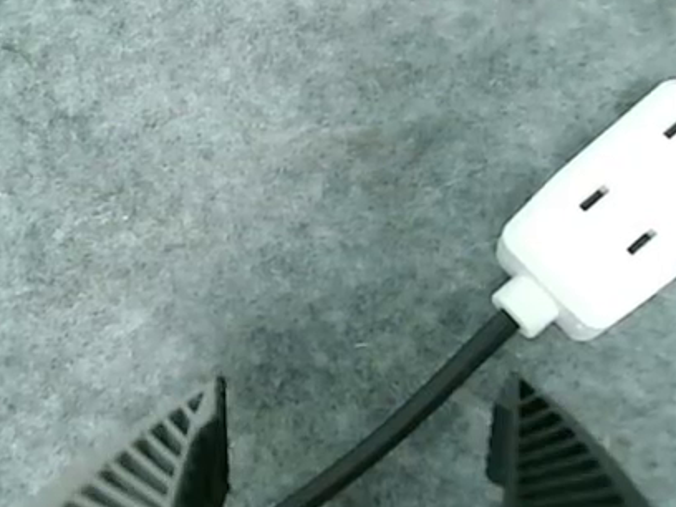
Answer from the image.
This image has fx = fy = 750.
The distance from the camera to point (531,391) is 12.5 centimetres.
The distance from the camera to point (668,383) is 15.9 centimetres.
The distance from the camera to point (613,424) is 15.8 centimetres.
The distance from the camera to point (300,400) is 16.6 centimetres.
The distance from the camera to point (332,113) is 18.6 centimetres.
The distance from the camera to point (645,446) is 15.6 centimetres.
